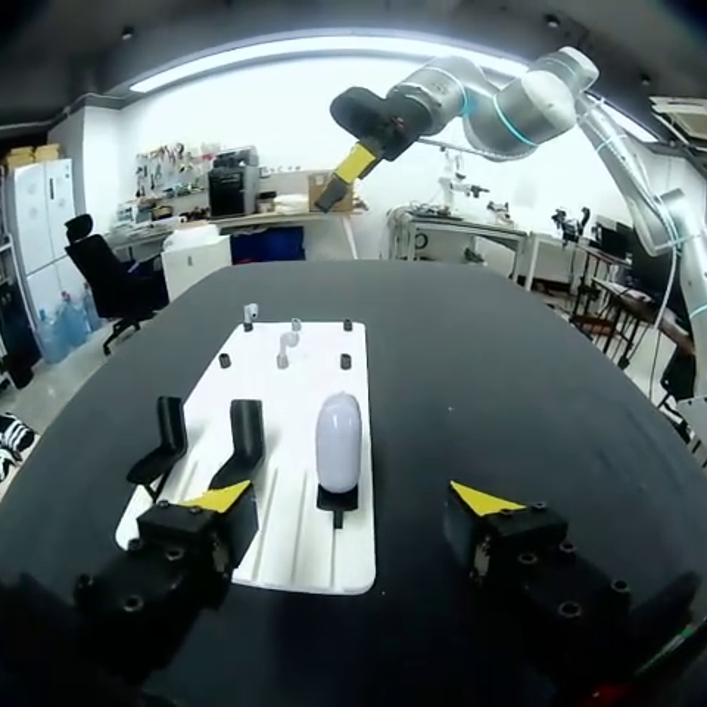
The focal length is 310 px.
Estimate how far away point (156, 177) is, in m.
2.407
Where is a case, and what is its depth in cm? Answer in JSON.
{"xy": [336, 439], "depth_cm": 14.6}
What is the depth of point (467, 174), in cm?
244.4
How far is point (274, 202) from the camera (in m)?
2.340
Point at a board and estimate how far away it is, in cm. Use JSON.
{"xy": [290, 444], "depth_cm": 21.0}
